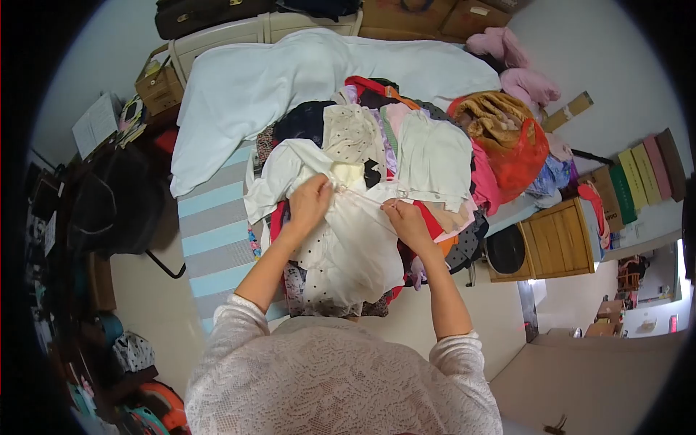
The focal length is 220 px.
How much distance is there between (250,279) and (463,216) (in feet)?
2.16

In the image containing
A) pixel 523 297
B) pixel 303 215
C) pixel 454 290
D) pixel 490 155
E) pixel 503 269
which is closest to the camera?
pixel 454 290

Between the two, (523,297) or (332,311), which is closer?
(332,311)

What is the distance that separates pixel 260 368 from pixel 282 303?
52.9 cm

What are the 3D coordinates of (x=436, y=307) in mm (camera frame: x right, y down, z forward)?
(143, 147, 384)

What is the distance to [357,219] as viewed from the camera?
50.7cm

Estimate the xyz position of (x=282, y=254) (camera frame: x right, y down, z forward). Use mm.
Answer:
(-143, 48, 396)

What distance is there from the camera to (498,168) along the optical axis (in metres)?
0.73

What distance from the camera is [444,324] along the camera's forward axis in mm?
362

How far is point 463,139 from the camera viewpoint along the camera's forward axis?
0.65 metres

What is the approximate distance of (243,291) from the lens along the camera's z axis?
354 mm

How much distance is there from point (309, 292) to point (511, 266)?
1113mm

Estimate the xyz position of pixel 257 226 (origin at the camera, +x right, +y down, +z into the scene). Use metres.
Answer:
(-0.352, -0.009, 0.712)

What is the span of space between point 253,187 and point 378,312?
24.56 inches

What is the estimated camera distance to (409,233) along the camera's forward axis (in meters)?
0.40

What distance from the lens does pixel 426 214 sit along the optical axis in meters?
0.71

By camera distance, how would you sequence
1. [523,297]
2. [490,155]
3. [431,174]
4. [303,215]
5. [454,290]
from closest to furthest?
[454,290], [303,215], [431,174], [490,155], [523,297]

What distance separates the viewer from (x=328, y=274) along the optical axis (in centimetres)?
62.2

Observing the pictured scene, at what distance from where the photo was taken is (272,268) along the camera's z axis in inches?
15.03

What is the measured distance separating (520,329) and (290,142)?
7.432ft

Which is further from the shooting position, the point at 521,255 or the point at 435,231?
the point at 521,255

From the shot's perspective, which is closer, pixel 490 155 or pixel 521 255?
pixel 490 155

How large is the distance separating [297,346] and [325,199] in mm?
280
